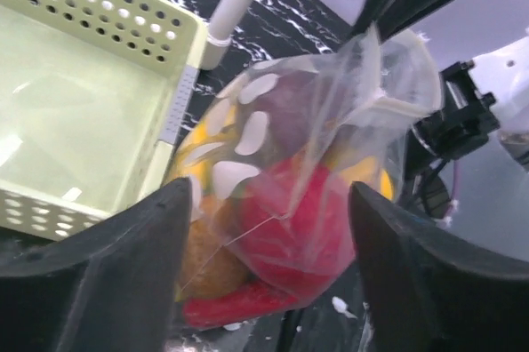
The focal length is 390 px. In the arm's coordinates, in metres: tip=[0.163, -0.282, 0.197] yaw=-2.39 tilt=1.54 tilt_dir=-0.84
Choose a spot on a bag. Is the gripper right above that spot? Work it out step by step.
Bag: pixel (323, 95)
Spot straight below the gripper: (149, 304)
Gap right in the image ≈ 0.029 m
Gap up in the image ≈ 0.062 m
Image right, in the arm's axes = (cos(yaw), sin(yaw)) = (cos(-2.39), sin(-2.39)) = (-0.731, -0.683)
Image up, in the arm's axes = (-sin(yaw), cos(yaw)) = (0.683, -0.731)
Move = gap right × image right + gap up × image up = 0.029 × (-0.731, -0.683) + 0.062 × (0.683, -0.731) = (0.021, -0.065) m
Target = tip + move = (0.163, -0.282) + (0.021, -0.065) = (0.184, -0.347) m
Distance to move = √(0.021² + (-0.065)²) = 0.068 m
Lined up (within 0.02 m)? 0.068 ≥ 0.02, so no
